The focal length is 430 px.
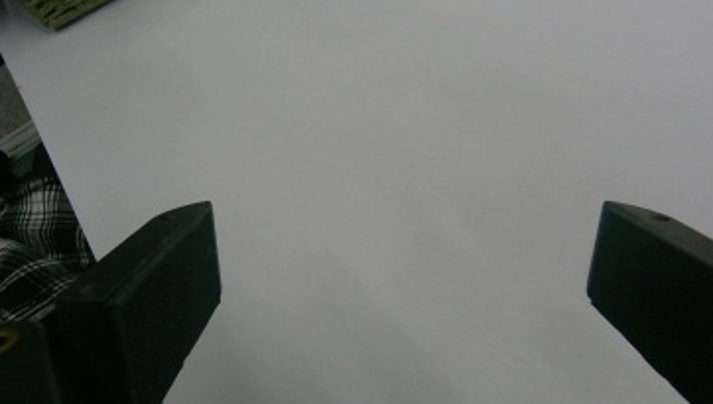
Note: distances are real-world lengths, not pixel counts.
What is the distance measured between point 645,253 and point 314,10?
1.017 feet

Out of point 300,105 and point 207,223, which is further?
point 300,105

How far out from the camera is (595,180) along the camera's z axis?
0.244m

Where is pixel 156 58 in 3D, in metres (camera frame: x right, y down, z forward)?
(-0.155, -0.111, 0.333)

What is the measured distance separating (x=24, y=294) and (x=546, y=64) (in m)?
0.382

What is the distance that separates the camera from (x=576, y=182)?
24.6 cm

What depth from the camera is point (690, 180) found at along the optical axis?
236 millimetres

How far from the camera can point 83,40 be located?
353 millimetres

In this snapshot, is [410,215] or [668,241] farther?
[410,215]

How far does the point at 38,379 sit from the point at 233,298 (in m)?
0.201

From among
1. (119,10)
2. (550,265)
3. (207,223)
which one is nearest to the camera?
(207,223)

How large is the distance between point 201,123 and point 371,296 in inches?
6.75

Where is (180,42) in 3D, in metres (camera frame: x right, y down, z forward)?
(-0.138, -0.125, 0.336)

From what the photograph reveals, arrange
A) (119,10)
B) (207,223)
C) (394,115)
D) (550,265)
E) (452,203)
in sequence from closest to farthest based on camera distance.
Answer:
(207,223)
(550,265)
(452,203)
(394,115)
(119,10)

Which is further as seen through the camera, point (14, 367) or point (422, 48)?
point (422, 48)

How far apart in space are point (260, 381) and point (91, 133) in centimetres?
22.0

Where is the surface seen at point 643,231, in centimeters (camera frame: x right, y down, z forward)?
(5.3, 0.5, 7.8)

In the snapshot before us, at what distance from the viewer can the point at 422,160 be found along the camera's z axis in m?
0.265

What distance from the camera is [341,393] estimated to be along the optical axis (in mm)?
219

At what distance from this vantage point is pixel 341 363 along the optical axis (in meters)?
0.225

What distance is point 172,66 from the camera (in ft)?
1.075

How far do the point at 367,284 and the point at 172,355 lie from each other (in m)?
0.173

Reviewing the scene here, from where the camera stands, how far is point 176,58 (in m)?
0.330
